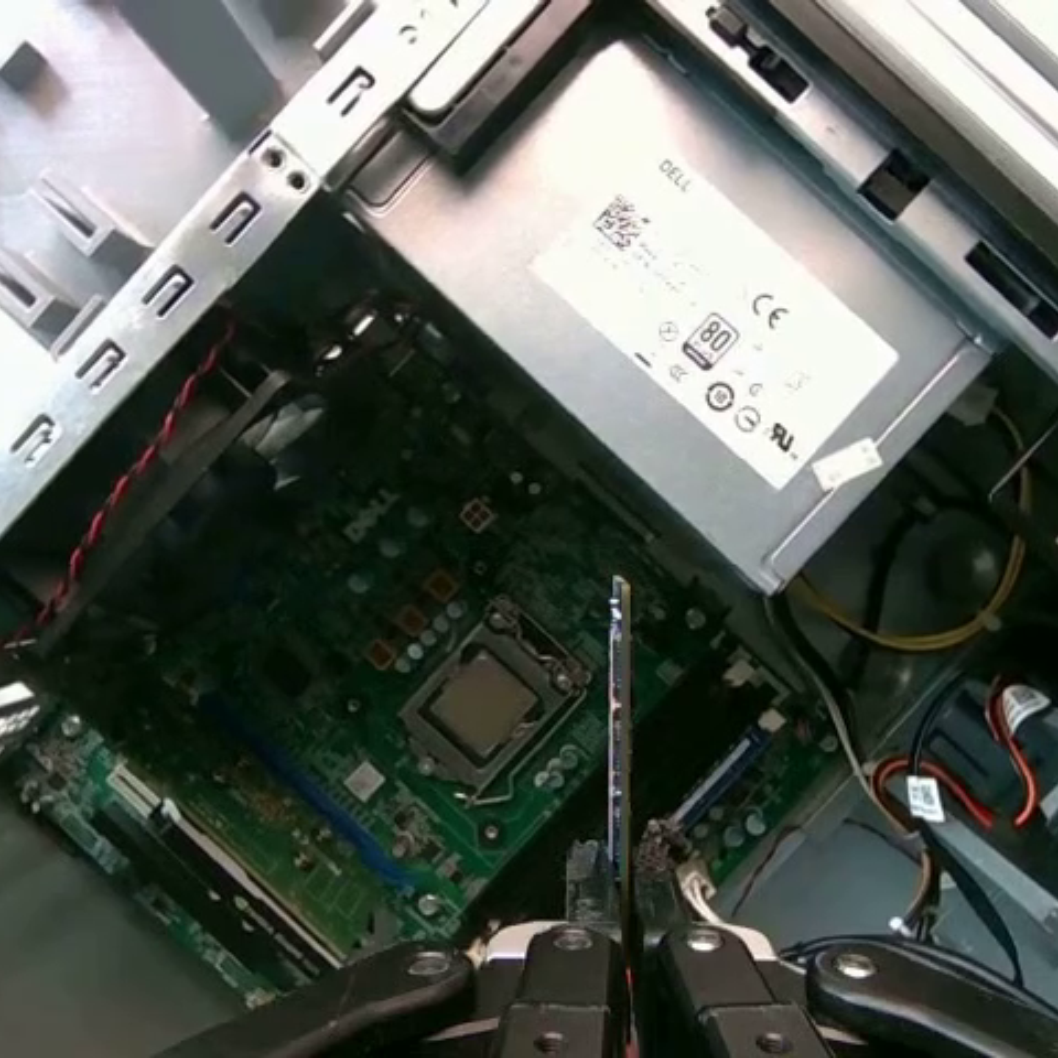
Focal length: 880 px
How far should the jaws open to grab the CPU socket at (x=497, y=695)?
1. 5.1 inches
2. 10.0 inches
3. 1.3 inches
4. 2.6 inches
4
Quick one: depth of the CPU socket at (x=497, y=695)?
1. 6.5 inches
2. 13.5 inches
2
